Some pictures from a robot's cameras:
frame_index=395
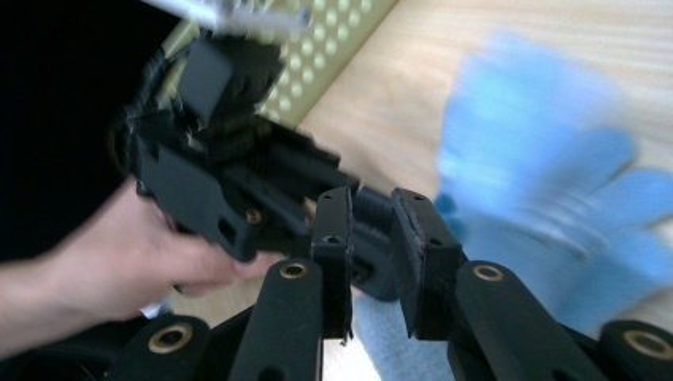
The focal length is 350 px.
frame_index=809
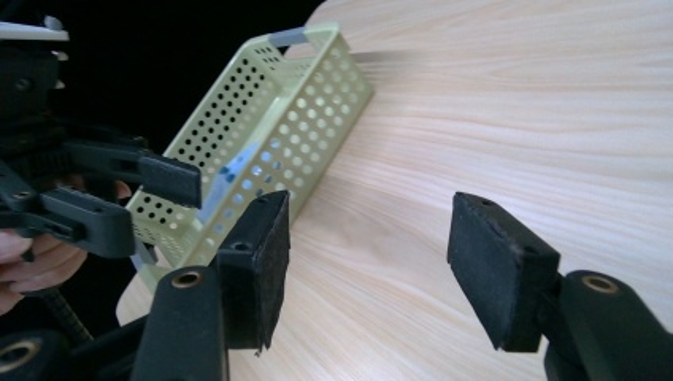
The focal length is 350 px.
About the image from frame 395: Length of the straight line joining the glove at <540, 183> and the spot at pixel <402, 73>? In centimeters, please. 13.2 centimetres
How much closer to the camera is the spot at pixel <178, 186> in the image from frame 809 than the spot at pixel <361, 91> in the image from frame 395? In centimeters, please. 6.8 centimetres
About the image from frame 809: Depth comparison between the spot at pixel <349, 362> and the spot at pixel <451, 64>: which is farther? The spot at pixel <451, 64>
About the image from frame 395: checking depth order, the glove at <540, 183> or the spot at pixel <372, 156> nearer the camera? The glove at <540, 183>
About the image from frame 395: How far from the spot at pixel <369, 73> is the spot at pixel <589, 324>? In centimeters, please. 21.6 centimetres
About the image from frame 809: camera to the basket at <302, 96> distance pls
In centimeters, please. 32.3 centimetres
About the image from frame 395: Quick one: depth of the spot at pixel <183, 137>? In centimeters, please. 14.9 centimetres
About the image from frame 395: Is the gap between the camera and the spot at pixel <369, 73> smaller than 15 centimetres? No
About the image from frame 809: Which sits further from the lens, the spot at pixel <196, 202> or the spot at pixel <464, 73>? The spot at pixel <464, 73>
